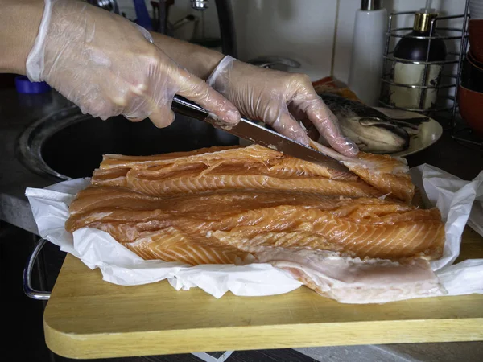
1. From end to end, how long is the raw fish fillet at (271, 216)? Roughly is fine.
0.37m.
2. Not the pixel distance, the real one: how far is the knife at (258, 134) from the clear plastic glove at (278, 102)? Roughly is fine.
0.06m.
3. Depth of the knife from the viewer? Roughly is fine.
0.79m.
